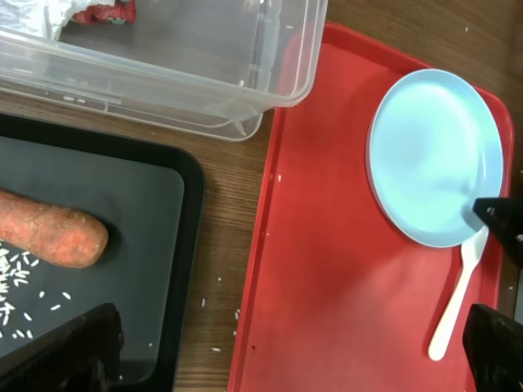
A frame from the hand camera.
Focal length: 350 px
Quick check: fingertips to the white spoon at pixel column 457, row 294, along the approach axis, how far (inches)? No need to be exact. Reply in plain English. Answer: The forward distance from the fingertips along the tool axis to the white spoon at pixel column 457, row 294 is 9 inches.
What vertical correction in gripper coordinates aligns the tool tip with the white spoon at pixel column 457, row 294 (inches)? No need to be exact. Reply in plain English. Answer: For the arm to point straight at the white spoon at pixel column 457, row 294, its up/down shift in the gripper frame is 8 inches down.
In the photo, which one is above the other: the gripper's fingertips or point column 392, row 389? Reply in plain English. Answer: The gripper's fingertips appear above point column 392, row 389 in the photo.
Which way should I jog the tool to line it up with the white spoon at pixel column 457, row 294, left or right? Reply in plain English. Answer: The white spoon at pixel column 457, row 294 lies to the gripper's right.
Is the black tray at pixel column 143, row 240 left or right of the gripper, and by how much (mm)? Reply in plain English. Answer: The sideways correction needed to align the end effector with the black tray at pixel column 143, row 240 is 116 millimetres left.
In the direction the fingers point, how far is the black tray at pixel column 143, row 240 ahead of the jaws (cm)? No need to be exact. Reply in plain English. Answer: The forward offset of the black tray at pixel column 143, row 240 from the gripper's fingertips along the approach axis is 16 centimetres.
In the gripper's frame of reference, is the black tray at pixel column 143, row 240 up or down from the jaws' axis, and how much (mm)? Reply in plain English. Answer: The gripper's vertical error to the black tray at pixel column 143, row 240, expressed in its own frame, is 76 millimetres down.
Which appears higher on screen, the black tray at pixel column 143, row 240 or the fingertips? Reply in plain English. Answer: In the image, the black tray at pixel column 143, row 240 appears higher than the fingertips.
